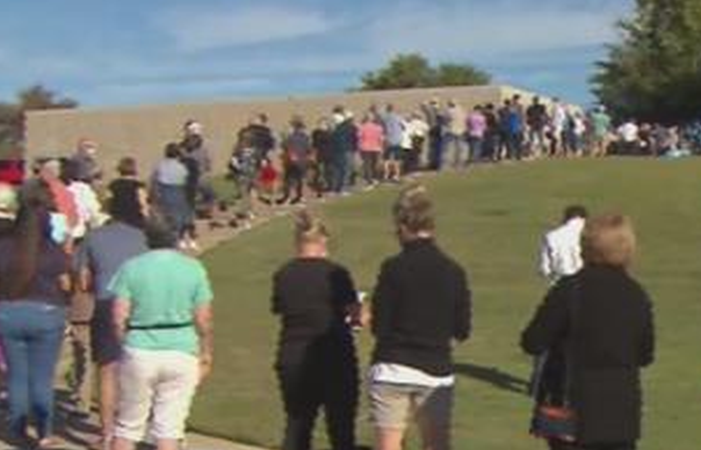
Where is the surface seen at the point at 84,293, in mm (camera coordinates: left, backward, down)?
(1804, -10463, 470)

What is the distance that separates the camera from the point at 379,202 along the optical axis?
92.9 feet

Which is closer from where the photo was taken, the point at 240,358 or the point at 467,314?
the point at 467,314

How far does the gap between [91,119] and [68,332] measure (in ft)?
121

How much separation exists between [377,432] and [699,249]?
15.8 meters

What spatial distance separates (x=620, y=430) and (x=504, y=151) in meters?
31.3

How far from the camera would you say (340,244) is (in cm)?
2324

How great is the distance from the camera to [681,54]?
59368 millimetres

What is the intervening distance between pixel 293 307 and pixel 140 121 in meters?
40.2

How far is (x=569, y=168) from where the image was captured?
33.2m

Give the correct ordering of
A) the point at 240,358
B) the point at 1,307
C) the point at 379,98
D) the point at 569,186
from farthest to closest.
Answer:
the point at 379,98
the point at 569,186
the point at 240,358
the point at 1,307

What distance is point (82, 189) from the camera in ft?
49.6

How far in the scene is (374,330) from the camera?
297 inches

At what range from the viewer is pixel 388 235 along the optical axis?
24190 millimetres

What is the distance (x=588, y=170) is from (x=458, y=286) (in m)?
25.5

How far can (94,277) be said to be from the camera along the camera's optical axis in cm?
1006

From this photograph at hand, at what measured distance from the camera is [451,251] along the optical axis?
22158 millimetres

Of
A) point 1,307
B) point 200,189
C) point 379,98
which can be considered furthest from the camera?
point 379,98

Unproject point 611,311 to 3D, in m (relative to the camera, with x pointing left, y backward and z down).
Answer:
(-1.17, -6.67, 0.39)

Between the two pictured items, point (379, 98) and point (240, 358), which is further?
point (379, 98)

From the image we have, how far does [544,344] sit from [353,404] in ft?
6.23

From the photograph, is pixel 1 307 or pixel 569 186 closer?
pixel 1 307

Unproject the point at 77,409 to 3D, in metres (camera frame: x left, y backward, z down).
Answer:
(2.12, -11.95, 1.44)
